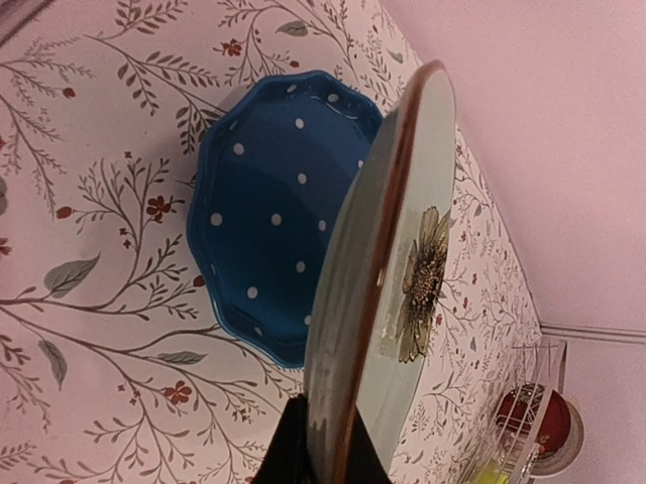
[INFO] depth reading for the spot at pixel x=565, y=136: 350 millimetres
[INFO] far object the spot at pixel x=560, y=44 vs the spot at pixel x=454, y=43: The spot at pixel x=454, y=43
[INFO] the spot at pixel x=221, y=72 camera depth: 191 millimetres
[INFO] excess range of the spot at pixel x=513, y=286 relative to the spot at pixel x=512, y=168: 127 millimetres
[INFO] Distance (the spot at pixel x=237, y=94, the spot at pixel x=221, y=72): 18 millimetres
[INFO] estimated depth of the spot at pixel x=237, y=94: 200 millimetres
